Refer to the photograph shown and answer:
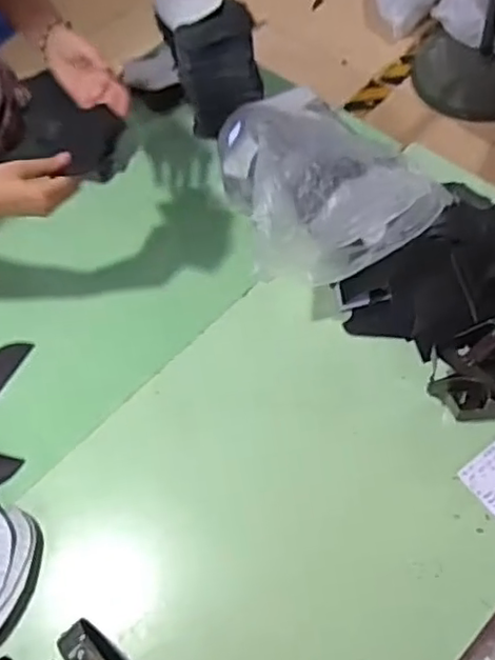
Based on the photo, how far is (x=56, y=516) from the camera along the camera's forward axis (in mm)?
772

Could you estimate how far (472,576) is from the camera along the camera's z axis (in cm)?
66.8

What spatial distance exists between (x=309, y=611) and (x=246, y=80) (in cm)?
77.5

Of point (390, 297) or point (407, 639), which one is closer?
point (407, 639)

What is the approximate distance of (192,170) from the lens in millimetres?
1092

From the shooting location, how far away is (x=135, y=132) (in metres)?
1.132

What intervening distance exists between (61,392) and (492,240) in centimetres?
62.9

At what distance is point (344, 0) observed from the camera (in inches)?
96.77

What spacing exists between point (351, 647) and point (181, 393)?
1.251 feet

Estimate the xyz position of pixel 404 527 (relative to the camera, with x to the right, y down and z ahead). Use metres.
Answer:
(0.184, 0.231, 0.702)

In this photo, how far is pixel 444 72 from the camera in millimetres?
2121

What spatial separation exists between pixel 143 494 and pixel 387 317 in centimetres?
39.7

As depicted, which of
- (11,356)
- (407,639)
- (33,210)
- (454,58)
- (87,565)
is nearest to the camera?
(407,639)

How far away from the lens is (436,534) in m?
0.698

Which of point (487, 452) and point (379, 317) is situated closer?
point (487, 452)

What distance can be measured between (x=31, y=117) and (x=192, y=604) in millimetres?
800

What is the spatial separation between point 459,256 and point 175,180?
481mm

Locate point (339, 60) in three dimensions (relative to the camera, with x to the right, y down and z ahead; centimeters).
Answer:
(32.8, -91.5, 234.1)

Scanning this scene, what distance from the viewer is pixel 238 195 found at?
94.9cm

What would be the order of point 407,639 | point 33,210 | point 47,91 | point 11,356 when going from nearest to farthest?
point 407,639, point 33,210, point 11,356, point 47,91

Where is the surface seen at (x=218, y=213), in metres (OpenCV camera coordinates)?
(-0.041, -0.174, 1.025)

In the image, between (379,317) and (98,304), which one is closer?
(379,317)

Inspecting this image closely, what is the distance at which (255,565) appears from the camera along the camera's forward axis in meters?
0.698
